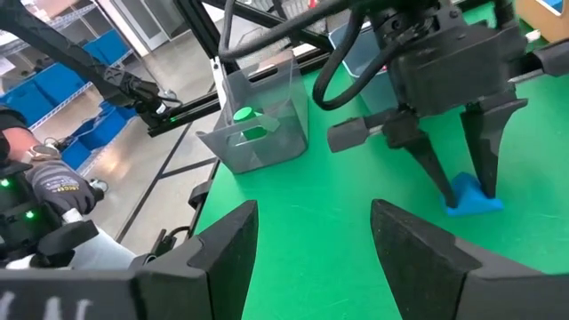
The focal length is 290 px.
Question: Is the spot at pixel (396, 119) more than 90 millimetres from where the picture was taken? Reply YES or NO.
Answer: YES

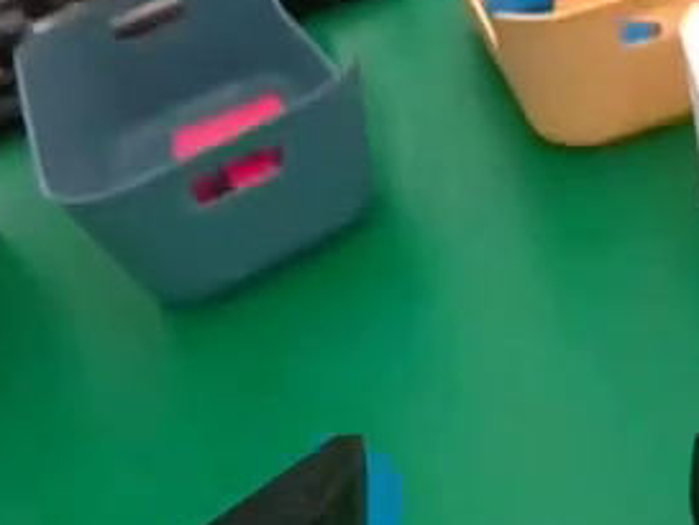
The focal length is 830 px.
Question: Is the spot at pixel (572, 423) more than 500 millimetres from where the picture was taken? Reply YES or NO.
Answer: NO

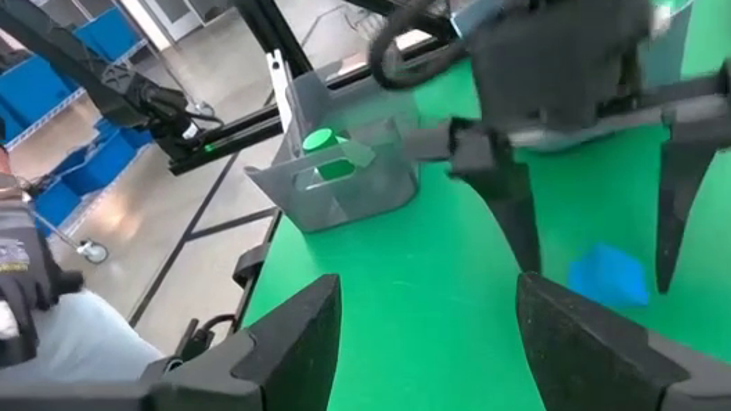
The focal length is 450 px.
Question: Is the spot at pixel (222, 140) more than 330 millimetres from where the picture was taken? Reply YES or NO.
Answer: YES

